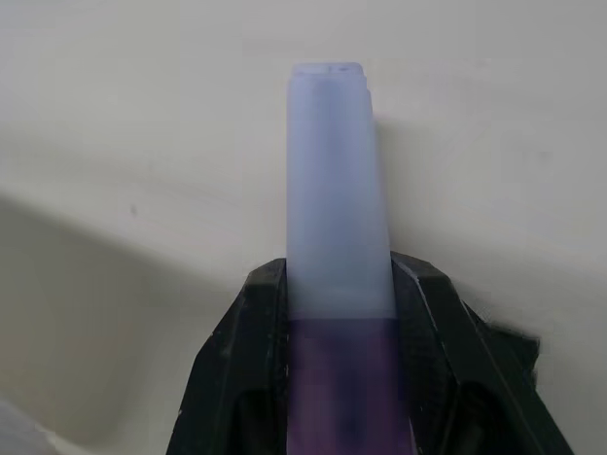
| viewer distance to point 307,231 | 3.5 in |
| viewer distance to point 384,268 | 3.4 in |
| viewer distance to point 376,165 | 3.9 in |
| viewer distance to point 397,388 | 3.0 in |
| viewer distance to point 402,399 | 3.0 in |
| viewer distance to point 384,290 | 3.3 in |
